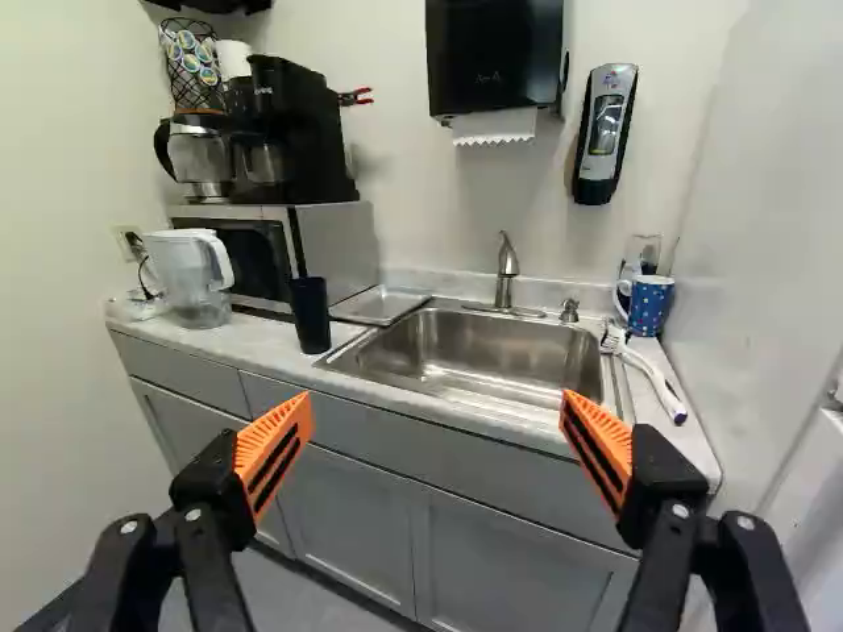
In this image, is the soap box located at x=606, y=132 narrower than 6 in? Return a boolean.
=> true
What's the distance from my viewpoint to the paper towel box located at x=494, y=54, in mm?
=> Roughly 633 mm from the viewpoint.
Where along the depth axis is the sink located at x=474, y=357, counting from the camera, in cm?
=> 94.8 cm or so.
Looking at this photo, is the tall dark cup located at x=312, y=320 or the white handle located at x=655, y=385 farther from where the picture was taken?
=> The tall dark cup sits farther back.
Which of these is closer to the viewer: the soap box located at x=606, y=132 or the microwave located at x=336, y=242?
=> The soap box, I think.
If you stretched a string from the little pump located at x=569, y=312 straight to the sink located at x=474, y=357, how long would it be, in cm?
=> Best guess: 29.4 cm.
